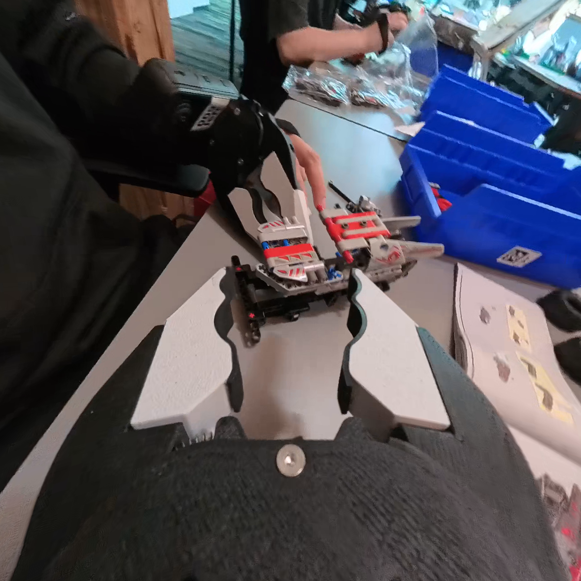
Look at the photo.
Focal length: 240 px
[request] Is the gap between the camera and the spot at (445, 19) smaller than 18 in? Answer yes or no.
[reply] No.
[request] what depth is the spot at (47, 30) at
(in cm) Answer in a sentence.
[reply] In camera coordinates, the spot at (47, 30) has a depth of 23.9 cm.
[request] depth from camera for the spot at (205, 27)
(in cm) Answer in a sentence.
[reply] The distance between the lens and the spot at (205, 27) is 330.5 cm.
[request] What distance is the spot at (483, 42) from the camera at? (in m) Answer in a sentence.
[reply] The distance between the lens and the spot at (483, 42) is 0.863 m.
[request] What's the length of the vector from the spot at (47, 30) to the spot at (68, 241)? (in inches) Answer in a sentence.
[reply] A straight line from the spot at (47, 30) to the spot at (68, 241) would be 8.8 in long.
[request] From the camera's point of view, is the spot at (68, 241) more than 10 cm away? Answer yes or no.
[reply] Yes.
